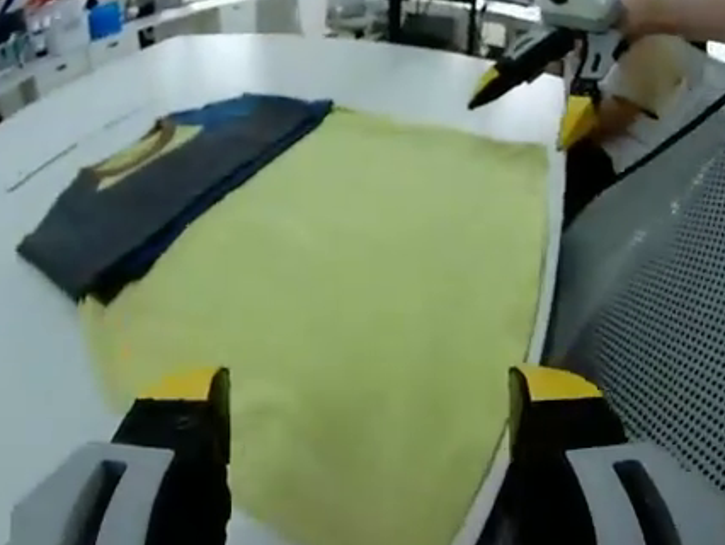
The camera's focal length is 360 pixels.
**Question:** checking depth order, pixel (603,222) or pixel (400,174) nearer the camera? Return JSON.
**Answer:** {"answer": "pixel (603,222)"}

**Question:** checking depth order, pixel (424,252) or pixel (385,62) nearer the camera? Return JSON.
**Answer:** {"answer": "pixel (424,252)"}

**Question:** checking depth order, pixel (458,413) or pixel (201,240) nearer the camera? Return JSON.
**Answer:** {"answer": "pixel (458,413)"}

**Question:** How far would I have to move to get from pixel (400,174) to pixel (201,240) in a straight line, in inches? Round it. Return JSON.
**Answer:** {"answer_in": 7}

